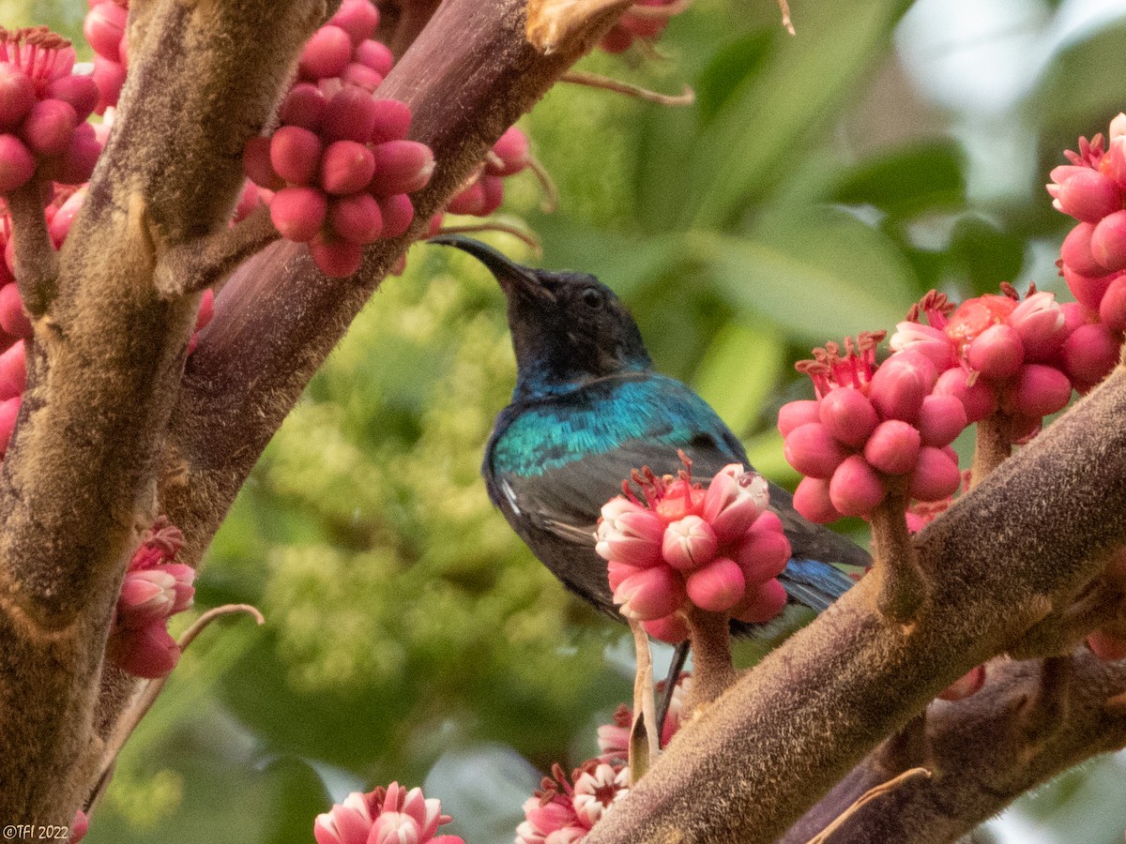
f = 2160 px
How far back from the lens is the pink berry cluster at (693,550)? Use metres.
0.328 m.
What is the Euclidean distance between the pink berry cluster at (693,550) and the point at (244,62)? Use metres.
0.099 m.
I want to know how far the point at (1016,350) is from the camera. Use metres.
0.340 m.
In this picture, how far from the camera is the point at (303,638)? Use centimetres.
44.2 cm.
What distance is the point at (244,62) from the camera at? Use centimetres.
30.3 cm.
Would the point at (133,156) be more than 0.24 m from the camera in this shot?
Yes.
